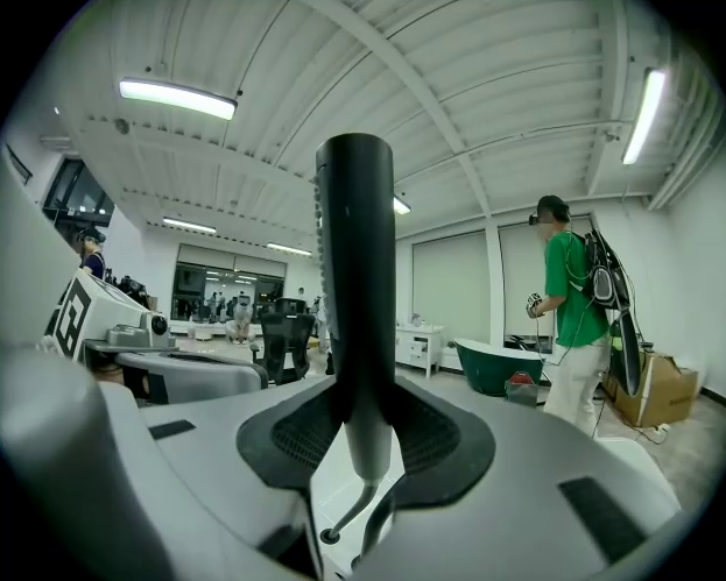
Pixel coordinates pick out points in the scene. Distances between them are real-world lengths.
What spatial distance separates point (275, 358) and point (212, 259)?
4.587 m

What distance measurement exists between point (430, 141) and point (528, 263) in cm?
231.6

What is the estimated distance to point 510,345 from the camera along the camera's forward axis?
2212 millimetres

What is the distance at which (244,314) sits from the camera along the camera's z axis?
13.616 ft

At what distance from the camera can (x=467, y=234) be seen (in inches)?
114.75

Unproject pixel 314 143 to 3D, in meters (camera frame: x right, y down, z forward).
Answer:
(-0.578, -1.694, 1.650)

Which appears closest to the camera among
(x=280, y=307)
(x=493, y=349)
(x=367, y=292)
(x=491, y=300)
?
(x=367, y=292)

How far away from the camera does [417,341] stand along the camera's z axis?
268.9 cm

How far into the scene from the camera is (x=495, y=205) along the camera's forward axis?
7.513ft

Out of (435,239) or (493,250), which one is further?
(435,239)

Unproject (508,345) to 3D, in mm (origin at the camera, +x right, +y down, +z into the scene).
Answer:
(2310, 880, 2238)

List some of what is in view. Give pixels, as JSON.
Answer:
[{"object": "thin hose", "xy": [345, 515]}]

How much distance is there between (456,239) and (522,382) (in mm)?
2662

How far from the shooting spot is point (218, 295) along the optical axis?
4.356 meters

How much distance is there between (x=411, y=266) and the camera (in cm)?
369.7

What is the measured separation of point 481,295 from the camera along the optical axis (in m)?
2.661

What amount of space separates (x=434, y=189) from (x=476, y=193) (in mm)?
625

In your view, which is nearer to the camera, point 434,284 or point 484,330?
point 484,330
